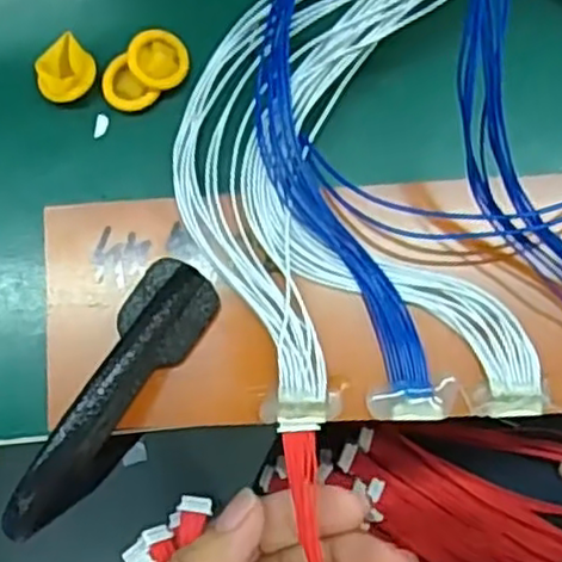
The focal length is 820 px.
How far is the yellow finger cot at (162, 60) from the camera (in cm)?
27.3
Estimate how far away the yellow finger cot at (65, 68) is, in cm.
27.5
